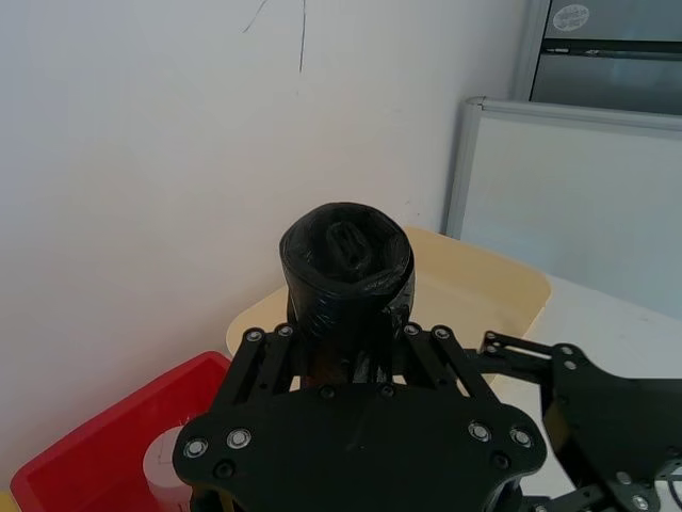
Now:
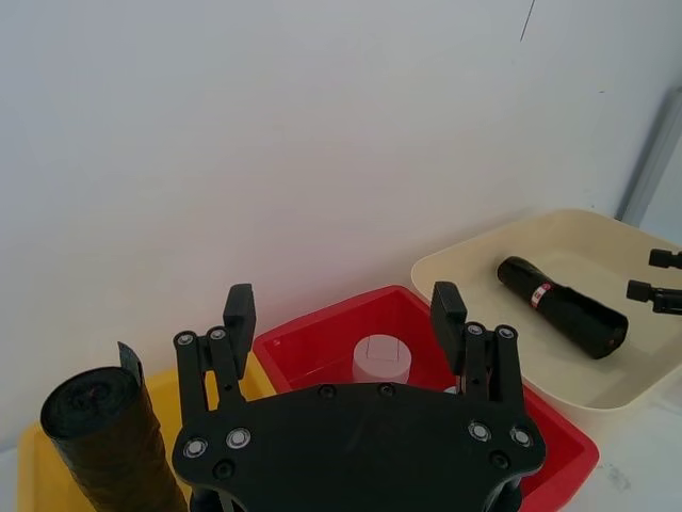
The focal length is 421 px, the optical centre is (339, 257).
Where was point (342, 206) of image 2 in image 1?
[122, 277]
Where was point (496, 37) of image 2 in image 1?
[270, 72]
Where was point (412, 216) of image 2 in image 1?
[221, 267]
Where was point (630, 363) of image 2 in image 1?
hidden
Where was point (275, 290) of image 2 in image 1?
[51, 393]
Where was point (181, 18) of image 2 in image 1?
out of view
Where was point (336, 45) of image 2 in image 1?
[54, 98]
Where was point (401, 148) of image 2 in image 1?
[184, 201]
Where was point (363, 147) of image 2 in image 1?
[133, 208]
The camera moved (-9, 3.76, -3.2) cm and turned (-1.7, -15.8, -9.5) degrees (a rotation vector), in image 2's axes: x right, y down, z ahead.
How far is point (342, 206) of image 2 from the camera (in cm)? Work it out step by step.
Match in image 1: (122, 277)
Lens distortion: small
Without the rotation = (122, 277) rotated by (1.7, 15.8, 9.5) degrees = (254, 240)
Disparity in x = 254 − 342 = -88 px
Pixels from centre = 254 − 339 = -85 px
Depth = (focal length × move right − pixels from centre × move ahead) ÷ disparity = (421 × (-9) − (-85) × (-3.2)) ÷ (-88) = (-3789 − 272) ÷ (-88) = -4061 ÷ (-88) = 46.1 cm
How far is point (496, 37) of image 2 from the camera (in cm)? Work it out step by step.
Match in image 1: (270, 72)
Lens distortion: small
Without the rotation = (270, 72) rotated by (1.7, 15.8, 9.5) degrees = (419, 57)
Disparity in x = 419 − 496 = -77 px
Pixels from centre = 419 − 339 = 80 px
Depth = (focal length × move right − pixels from centre × move ahead) ÷ disparity = (421 × (-9) − 80 × (-3.2)) ÷ (-77) = (-3789 − (-256)) ÷ (-77) = -3533 ÷ (-77) = 45.9 cm
